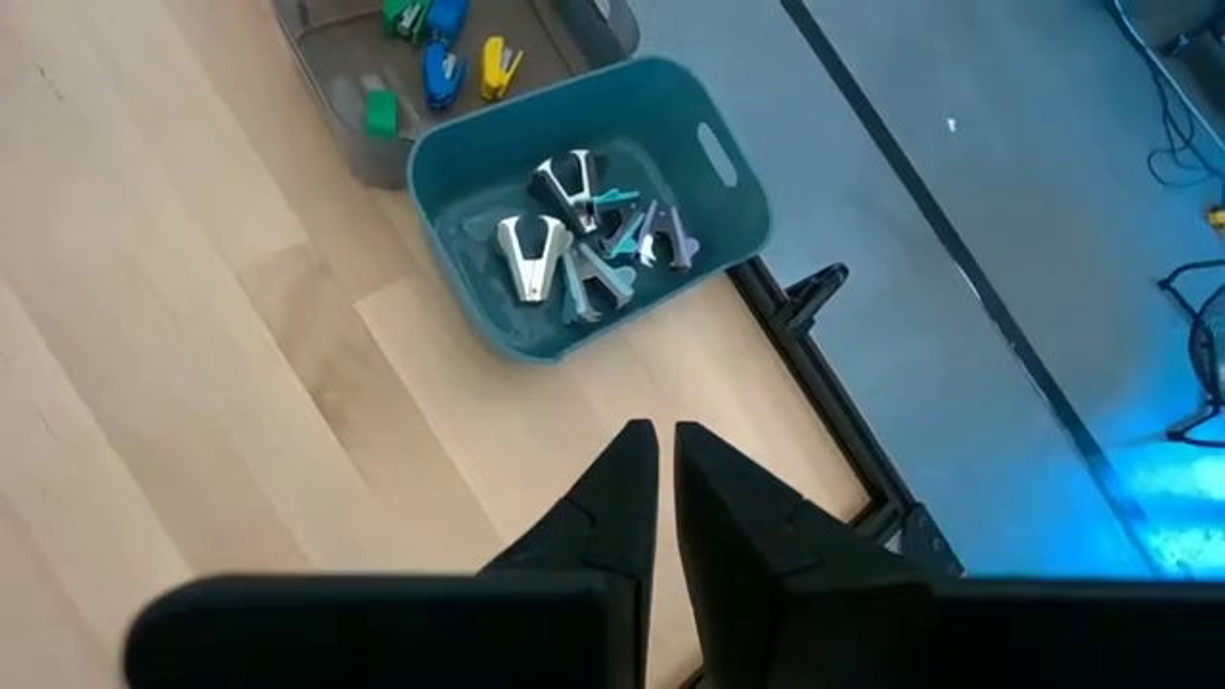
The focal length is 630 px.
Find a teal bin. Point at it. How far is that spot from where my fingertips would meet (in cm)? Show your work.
Where the fingertips would meet: pixel (669, 448), depth ≈ 10.9 cm
Teal bin: pixel (632, 111), depth ≈ 43.1 cm
Forward = object depth - fingertip depth = 43.1 - 10.9 = 32.2 cm
Right of the fingertips ≈ 0.6 cm
Down from the fingertips ≈ -17.8 cm
Distance = sqrt(forward^2 + right^2 + down^2) = sqrt(32.2^2 + 0.6^2 + (-17.8)^2) = 36.8 cm
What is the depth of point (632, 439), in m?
0.097
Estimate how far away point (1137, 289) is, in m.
1.976
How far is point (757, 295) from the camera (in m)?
0.465
